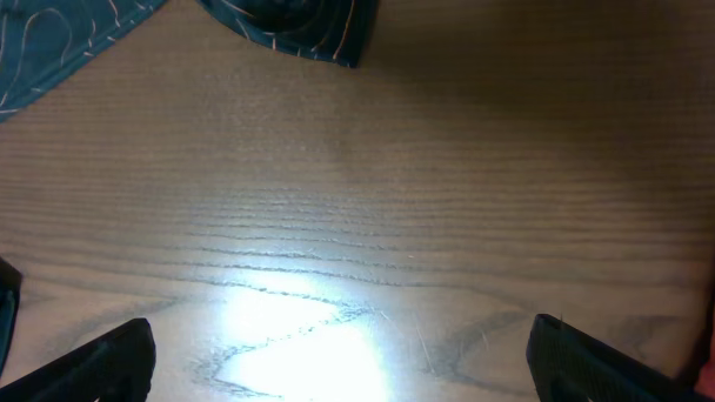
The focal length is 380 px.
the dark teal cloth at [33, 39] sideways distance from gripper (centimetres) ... 16.6 left
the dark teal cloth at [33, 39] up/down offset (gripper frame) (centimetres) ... 7.0 up
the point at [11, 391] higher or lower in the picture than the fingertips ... lower
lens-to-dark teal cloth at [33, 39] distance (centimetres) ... 20.5
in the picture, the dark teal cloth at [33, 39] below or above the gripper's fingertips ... above
